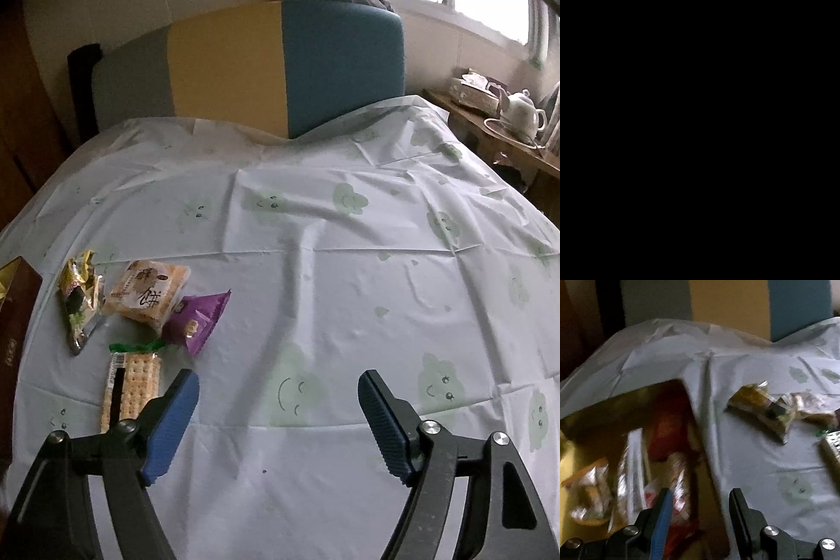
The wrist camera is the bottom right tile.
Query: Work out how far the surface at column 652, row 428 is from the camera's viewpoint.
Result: 0.320 metres
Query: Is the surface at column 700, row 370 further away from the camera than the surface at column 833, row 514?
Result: yes
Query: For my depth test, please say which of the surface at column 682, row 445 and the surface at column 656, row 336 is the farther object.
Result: the surface at column 656, row 336
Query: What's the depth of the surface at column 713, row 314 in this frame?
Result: 0.877 metres
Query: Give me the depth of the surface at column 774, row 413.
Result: 0.282 metres
